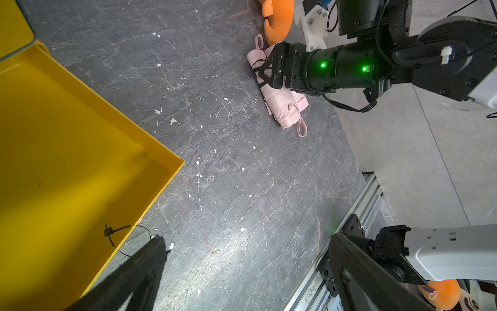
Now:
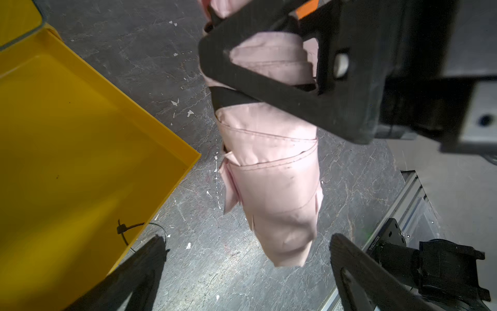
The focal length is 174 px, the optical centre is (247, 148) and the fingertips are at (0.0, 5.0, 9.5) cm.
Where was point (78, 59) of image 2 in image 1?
[64, 71]
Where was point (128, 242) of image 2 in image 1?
[115, 244]
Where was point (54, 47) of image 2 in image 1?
[40, 59]
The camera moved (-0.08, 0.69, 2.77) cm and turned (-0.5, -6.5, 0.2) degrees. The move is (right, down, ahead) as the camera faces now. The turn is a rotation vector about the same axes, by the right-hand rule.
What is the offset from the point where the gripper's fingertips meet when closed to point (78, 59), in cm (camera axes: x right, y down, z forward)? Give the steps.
Match in image 1: (64, 71)
Lens distortion: small
With the camera's turn undone = (64, 71) rotated by (0.5, 6.5, -0.2) degrees = (101, 78)
Disparity in x = 101 - 78 = 23 px
Pixels from centre = 101 - 247 = -146 px
Depth = (focal length * move right - pixels from centre * move ahead) / disparity = (174 * (-0.08) - (-146) * 2.77) / 23 = (-13.92 - (-404.42)) / 23 = 390.5 / 23 = 17.0 cm
Right of the camera ~ -16.6 cm
Down from the camera ~ -8.1 cm
Offset = (right, down, depth) - fingertips = (-16.6, -8.1, 17.0) - (0.0, 5.0, 9.5) = (-16.6, -13.1, 7.5) cm
Would closing now pinch that exact spot? no
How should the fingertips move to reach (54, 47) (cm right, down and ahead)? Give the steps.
Match in image 1: (40, 59)
Lens distortion: small
With the camera's turn undone = (40, 59) rotated by (0.5, 6.5, -0.2) degrees = (81, 68)
Disparity in x = 81 - 54 = 27 px
Pixels from centre = 81 - 247 = -166 px
Depth = (focal length * move right - pixels from centre * move ahead) / disparity = (174 * (-0.08) - (-166) * 2.77) / 27 = (-13.92 - (-459.82)) / 27 = 445.9 / 27 = 16.5 cm
Right of the camera ~ -18.4 cm
Down from the camera ~ -9.0 cm
Offset = (right, down, depth) - fingertips = (-18.4, -9.0, 16.5) - (0.0, 5.0, 9.5) = (-18.4, -14.0, 7.0) cm
Would closing now pinch that exact spot? no
